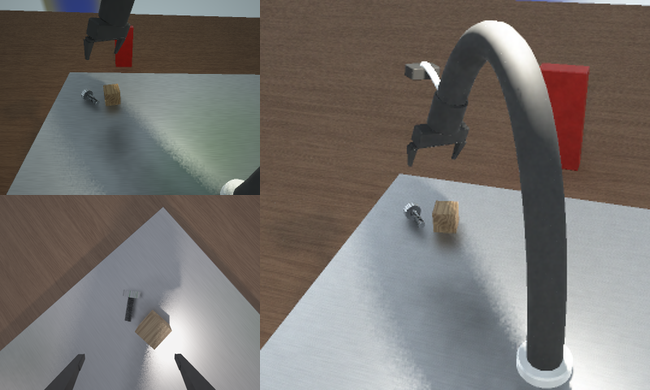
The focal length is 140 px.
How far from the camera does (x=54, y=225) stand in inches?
43.76

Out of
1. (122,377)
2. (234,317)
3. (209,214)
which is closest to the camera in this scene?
(234,317)

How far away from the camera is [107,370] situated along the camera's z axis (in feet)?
1.11

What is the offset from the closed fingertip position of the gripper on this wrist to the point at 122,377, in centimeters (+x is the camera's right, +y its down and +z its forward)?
(-1.8, 12.9, 17.7)

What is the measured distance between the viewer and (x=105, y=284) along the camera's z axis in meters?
0.34

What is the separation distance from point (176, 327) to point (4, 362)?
473 millimetres

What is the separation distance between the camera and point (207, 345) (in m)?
0.30

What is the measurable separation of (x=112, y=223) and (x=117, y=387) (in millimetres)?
999

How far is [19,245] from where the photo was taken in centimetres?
117.2

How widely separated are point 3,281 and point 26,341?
3.829 feet

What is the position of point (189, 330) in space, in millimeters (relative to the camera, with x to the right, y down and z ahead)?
(127, 82, 304)

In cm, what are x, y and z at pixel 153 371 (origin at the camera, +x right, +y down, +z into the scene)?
(5.1, 17.7, 31.8)

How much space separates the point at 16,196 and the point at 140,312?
1.54 metres

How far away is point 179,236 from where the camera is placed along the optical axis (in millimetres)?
308

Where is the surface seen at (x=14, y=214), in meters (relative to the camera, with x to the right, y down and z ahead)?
(-0.966, -0.649, 1.182)

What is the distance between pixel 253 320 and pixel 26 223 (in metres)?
1.54

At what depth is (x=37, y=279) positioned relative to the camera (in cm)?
113.8

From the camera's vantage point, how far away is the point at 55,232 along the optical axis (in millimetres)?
1108

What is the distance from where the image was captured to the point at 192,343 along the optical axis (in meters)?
0.30

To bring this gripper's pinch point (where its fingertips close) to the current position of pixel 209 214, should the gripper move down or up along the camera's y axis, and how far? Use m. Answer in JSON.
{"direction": "up", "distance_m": 0.564}

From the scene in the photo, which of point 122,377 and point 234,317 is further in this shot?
point 122,377

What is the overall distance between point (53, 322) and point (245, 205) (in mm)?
1196

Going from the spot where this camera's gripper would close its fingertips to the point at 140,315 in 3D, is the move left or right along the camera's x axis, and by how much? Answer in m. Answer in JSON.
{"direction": "right", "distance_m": 0.024}

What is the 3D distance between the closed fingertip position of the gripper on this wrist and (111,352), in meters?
0.20

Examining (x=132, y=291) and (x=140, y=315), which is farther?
(x=140, y=315)

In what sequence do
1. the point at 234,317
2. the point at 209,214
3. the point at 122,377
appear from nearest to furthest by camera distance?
1. the point at 234,317
2. the point at 122,377
3. the point at 209,214

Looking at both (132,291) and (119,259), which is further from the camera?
(119,259)
